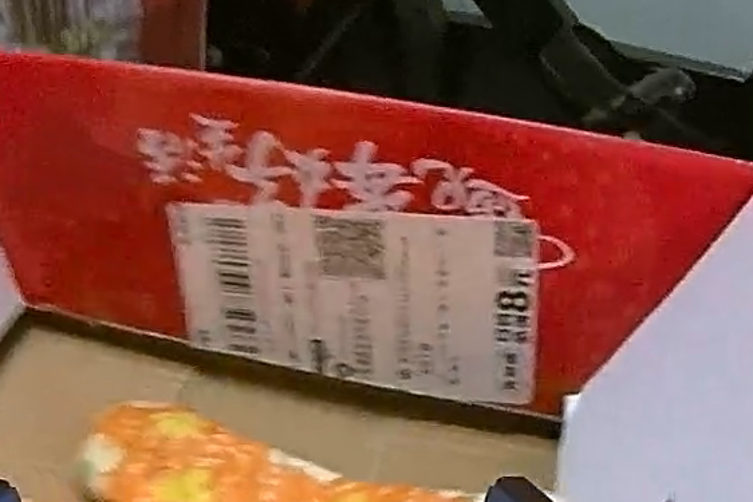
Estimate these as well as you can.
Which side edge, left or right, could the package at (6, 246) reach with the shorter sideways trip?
left
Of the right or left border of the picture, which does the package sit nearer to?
left
